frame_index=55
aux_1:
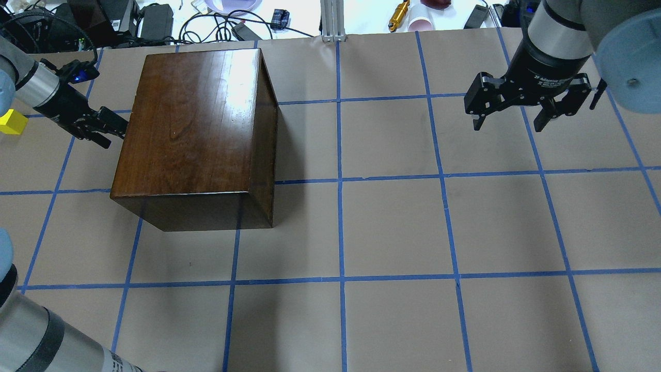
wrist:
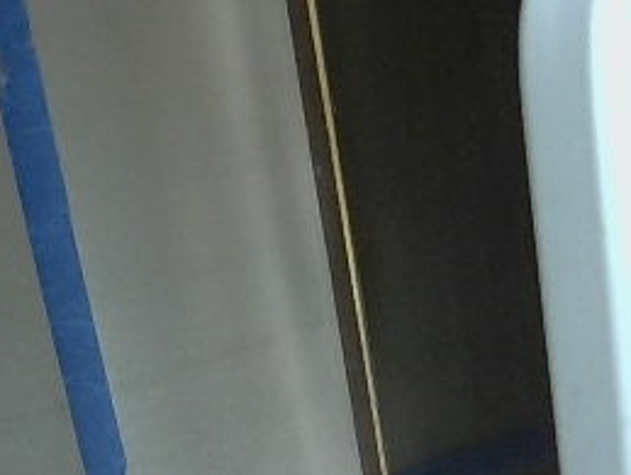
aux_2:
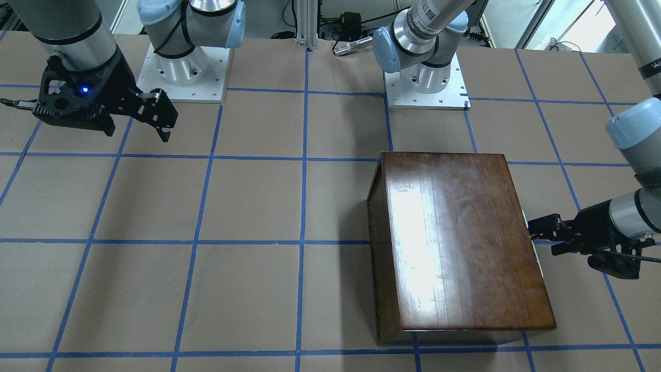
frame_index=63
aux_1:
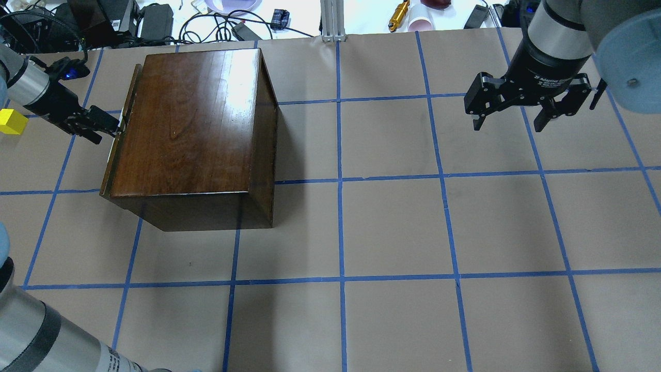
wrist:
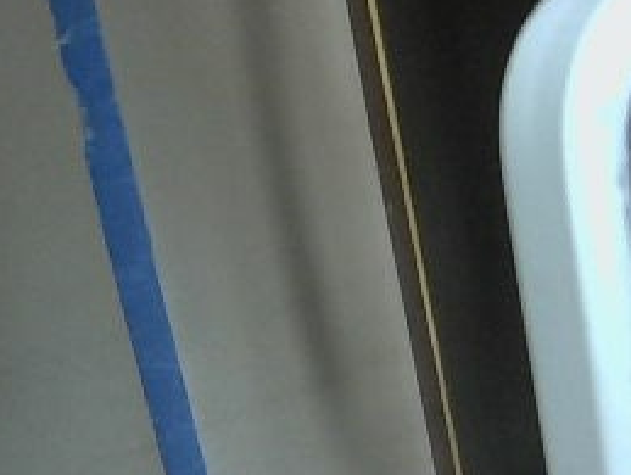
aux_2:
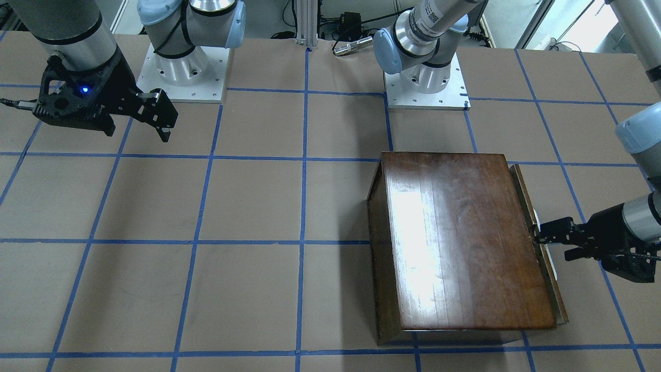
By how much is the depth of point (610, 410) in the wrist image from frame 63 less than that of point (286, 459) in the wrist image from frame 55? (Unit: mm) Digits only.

156

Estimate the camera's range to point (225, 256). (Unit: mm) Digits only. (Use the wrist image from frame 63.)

270

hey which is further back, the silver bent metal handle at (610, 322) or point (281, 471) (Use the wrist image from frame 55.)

point (281, 471)

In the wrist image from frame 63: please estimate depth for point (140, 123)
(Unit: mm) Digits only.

257

